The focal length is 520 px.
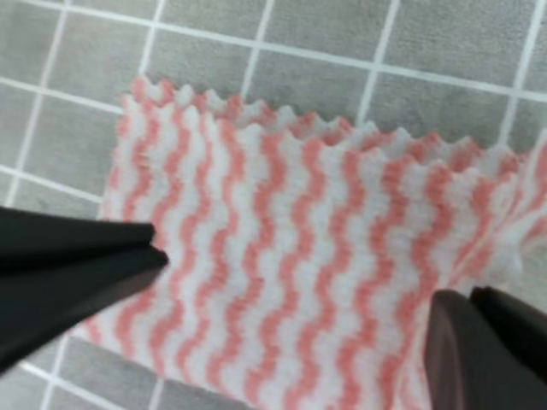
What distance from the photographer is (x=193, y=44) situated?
22.3 centimetres

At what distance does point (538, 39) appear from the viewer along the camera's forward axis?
0.598ft

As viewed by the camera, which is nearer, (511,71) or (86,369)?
(511,71)

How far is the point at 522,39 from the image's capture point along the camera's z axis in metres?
0.184

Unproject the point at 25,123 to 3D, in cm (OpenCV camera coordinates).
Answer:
(-11.2, -4.5, 24.5)

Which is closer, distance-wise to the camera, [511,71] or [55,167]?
[511,71]

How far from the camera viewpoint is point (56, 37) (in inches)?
9.63

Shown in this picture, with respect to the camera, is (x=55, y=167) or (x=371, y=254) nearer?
(x=371, y=254)

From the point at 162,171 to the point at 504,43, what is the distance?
139mm

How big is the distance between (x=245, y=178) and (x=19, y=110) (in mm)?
121

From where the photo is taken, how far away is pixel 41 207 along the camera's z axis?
237 mm

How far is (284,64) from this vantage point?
0.210 m

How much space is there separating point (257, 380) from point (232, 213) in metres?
0.065

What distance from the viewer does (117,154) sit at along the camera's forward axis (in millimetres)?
228

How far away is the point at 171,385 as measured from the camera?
0.697 ft

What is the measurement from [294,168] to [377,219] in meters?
0.037

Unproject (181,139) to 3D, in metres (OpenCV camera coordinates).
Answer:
(-0.035, -0.034, 0.219)

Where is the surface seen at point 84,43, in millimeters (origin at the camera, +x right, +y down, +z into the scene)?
(-82, -81, 240)

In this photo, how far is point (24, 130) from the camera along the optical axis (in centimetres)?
24.4

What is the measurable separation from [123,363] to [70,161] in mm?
92

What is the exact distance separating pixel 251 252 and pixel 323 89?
0.070m
